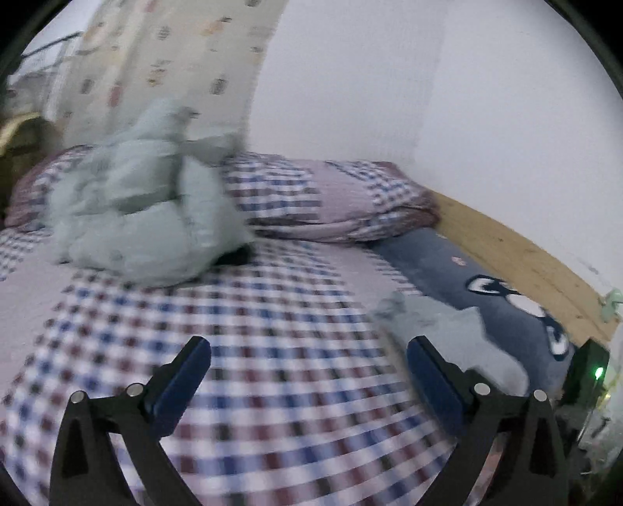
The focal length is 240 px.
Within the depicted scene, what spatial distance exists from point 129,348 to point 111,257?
21.0 centimetres

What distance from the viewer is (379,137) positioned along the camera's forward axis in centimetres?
121.8

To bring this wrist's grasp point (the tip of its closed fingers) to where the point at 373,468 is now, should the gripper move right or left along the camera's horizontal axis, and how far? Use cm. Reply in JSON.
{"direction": "right", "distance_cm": 8.8}

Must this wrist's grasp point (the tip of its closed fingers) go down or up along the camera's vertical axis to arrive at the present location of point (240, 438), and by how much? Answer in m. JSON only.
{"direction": "down", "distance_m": 0.172}

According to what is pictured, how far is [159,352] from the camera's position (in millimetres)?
305

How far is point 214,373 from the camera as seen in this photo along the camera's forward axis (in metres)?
0.31

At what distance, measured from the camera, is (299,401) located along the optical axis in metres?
0.32

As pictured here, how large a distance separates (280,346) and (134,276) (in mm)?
320

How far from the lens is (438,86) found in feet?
3.47

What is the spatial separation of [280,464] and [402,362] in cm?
33.4

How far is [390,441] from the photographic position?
0.897ft

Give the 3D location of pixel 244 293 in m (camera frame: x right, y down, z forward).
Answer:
(-0.135, 0.051, 0.503)

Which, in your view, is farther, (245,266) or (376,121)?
(376,121)

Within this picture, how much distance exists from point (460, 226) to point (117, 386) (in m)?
1.31

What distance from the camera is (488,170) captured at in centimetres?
83.9

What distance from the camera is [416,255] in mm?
923

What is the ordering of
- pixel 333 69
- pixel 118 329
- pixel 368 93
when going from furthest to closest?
pixel 368 93 > pixel 333 69 > pixel 118 329

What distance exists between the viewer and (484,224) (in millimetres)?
852

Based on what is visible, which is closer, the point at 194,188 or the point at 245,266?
the point at 194,188

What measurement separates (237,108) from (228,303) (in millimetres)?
998

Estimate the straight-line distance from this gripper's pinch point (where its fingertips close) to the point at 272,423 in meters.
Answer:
0.22

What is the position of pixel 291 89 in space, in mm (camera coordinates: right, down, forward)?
(-80, -904, 950)

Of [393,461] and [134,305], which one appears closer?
[393,461]

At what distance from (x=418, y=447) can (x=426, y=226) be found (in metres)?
1.02

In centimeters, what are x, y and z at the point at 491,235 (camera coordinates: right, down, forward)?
(81.5, -15.0, 81.6)

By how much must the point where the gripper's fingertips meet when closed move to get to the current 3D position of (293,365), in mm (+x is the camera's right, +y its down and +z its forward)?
(-22, 125, 246)

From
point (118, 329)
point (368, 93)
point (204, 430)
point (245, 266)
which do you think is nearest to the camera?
point (204, 430)
